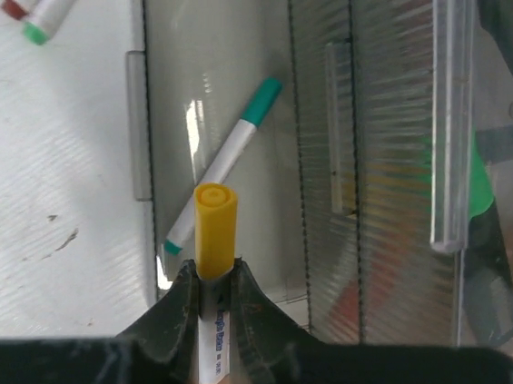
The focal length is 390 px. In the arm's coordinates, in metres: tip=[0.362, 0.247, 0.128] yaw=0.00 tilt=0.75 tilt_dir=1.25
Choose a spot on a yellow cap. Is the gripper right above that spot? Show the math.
Yellow cap: pixel (213, 228)
Spot straight below the gripper: (176, 224)
Offset right in the picture ≈ -0.010 m (measured parallel to the ground, though from here the point appears right of the landing spot)
Offset up in the picture ≈ 0.022 m
Picture right, in the arm's axes = (cos(yaw), sin(yaw)) = (cos(0.00), sin(0.00)) = (1.000, 0.000)
Picture up, in the arm's axes = (-sin(yaw), cos(yaw)) = (0.000, 1.000)
Move = offset right × picture right + offset up × picture up = -0.010 × (1.000, 0.000) + 0.022 × (0.000, 1.000) = (-0.010, 0.022) m
New position = tip + move = (0.362, 0.247) + (-0.010, 0.022) = (0.352, 0.269) m
Length of the move = √((-0.010)² + 0.022²) = 0.024 m
Lined up (within 0.02 m)? 0.024 ≥ 0.02, so no
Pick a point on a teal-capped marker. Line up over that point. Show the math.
Teal-capped marker: pixel (225, 163)
Spot straight below the gripper: (176, 224)
Offset right in the picture ≈ 0.030 m
Offset up in the picture ≈ 0.036 m
Picture right, in the arm's axes = (cos(yaw), sin(yaw)) = (cos(0.00), sin(0.00)) = (1.000, 0.000)
Picture up, in the arm's axes = (-sin(yaw), cos(yaw)) = (0.000, 1.000)
Move = offset right × picture right + offset up × picture up = 0.030 × (1.000, 0.000) + 0.036 × (0.000, 1.000) = (0.030, 0.036) m
New position = tip + move = (0.362, 0.247) + (0.030, 0.036) = (0.392, 0.283) m
Length of the move = √(0.030² + 0.036²) = 0.047 m
Lined up to begin with (within 0.02 m)? 0.047 ≥ 0.02, so no
